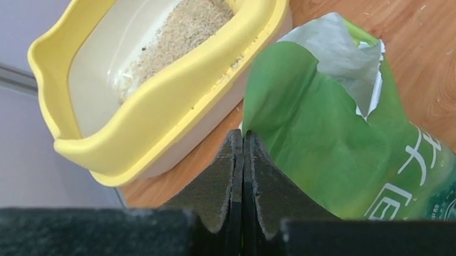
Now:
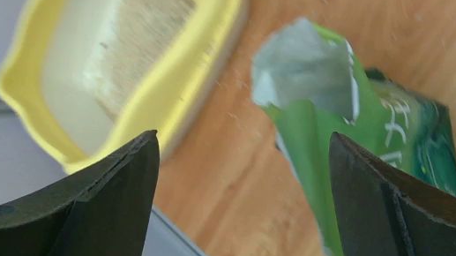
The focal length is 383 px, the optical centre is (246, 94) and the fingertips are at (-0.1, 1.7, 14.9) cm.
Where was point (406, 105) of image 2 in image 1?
[437, 143]
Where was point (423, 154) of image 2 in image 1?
[439, 219]
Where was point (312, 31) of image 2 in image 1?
[342, 29]
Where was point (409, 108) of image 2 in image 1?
[441, 148]
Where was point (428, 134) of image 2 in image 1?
[453, 199]
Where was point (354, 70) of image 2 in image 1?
[381, 65]
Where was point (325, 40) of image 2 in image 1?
[355, 40]
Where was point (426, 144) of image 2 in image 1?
[447, 210]
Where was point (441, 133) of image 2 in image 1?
out of view
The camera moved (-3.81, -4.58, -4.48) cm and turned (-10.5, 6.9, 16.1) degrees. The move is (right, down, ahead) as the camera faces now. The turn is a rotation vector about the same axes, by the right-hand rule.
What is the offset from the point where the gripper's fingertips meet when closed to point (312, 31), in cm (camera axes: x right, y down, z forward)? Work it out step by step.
In image 1: (342, 29)
Lens distortion: small
Without the rotation = (342, 29) rotated by (10.5, -6.9, -16.1) degrees = (266, -62)
Disparity in y = -62 - 31 = -93 px
Pixels from centre = -62 - 94 = -156 px
Depth = (focal length · move down - pixels from centre · move ahead) / disparity = (383 · (-4.58) - (-156) · (-4.48)) / (-93) = (-1754.14 - 698.88) / (-93) = -2453.02 / (-93) = 26.4 cm
Right of the camera = (x - centre x) · depth / focal length = (312 - 246) · 26.4 / 383 = 4.5 cm
Down from the camera = (y - centre y) · depth / focal length = (31 - 94) · 26.4 / 383 = -4.3 cm
From the fingertips = (right, down, depth) - fingertips = (4.5, -4.3, 26.4) - (-0.1, 1.7, 14.9) = (4.6, -6.0, 11.5) cm
Would closing now pinch that exact spot? no
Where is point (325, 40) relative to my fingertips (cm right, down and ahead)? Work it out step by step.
In image 1: (355, 40)
Lens distortion: small
Without the rotation = (355, 40) rotated by (10.5, -6.9, -16.1) degrees = (282, -54)
Disparity in y = -54 - 40 = -94 px
Pixels from centre = -54 - 94 = -148 px
Depth = (focal length · move down - pixels from centre · move ahead) / disparity = (383 · (-4.58) - (-148) · (-4.48)) / (-94) = (-1754.14 - 663.04) / (-94) = -2417.18 / (-94) = 25.7 cm
Right of the camera = (x - centre x) · depth / focal length = (325 - 246) · 25.7 / 383 = 5.3 cm
Down from the camera = (y - centre y) · depth / focal length = (40 - 94) · 25.7 / 383 = -3.6 cm
From the fingertips = (right, down, depth) - fingertips = (5.3, -3.6, 25.7) - (-0.1, 1.7, 14.9) = (5.4, -5.3, 10.8) cm
Would closing now pinch that exact spot? no
